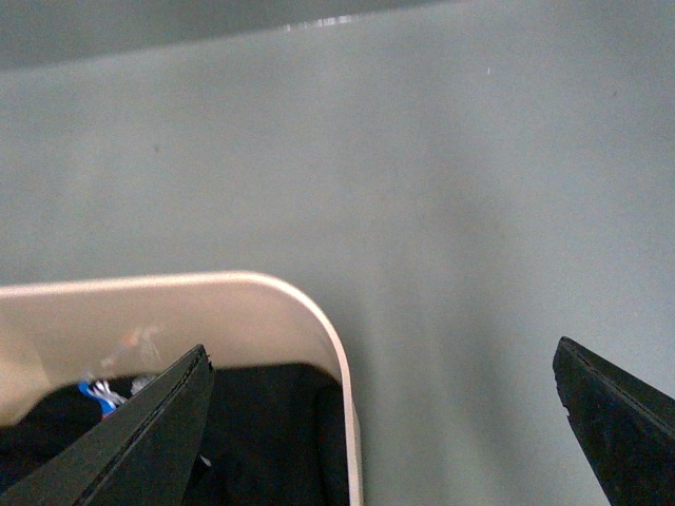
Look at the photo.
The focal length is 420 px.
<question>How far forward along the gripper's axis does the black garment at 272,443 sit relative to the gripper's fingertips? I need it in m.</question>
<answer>0.094m</answer>
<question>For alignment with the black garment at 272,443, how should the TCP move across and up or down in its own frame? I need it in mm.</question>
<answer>49mm to the left; 164mm down</answer>
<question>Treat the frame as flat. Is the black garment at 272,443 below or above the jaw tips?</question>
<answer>below</answer>
